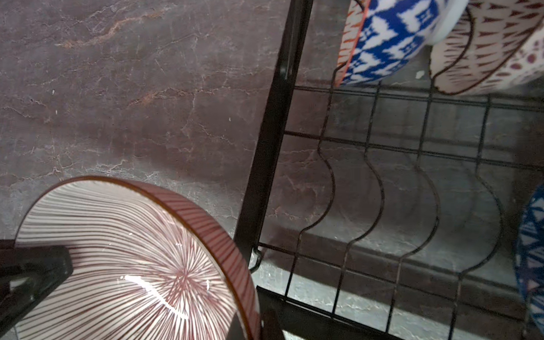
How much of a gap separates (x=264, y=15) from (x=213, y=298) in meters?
0.256

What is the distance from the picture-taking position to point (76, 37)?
0.326m

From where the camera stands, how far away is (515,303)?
7.30 inches

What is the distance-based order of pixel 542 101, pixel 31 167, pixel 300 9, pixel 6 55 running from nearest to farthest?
pixel 300 9 < pixel 542 101 < pixel 31 167 < pixel 6 55

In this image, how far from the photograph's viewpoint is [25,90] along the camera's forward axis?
33.2 centimetres

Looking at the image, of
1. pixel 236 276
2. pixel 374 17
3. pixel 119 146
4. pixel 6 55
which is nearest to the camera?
pixel 236 276

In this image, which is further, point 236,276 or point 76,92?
point 76,92

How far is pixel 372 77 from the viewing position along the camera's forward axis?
172 millimetres

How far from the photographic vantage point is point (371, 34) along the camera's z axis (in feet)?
0.465

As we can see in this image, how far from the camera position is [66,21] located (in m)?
0.335

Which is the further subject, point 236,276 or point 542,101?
point 542,101

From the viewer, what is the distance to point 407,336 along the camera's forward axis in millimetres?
193

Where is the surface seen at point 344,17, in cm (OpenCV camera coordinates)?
(6.6, -13.2, 24.9)

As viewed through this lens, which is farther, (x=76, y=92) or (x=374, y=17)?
(x=76, y=92)

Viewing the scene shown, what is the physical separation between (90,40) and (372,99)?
353 millimetres

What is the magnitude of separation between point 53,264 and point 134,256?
3.4cm

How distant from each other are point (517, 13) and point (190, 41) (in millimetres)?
276

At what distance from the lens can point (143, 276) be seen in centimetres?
12.8

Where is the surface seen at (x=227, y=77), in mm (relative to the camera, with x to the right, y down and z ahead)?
(-48, -90, 265)

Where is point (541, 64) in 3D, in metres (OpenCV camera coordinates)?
(0.130, -0.048, 0.137)

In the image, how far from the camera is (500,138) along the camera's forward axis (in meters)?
0.205

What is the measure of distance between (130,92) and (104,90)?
0.041 m

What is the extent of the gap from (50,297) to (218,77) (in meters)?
0.223
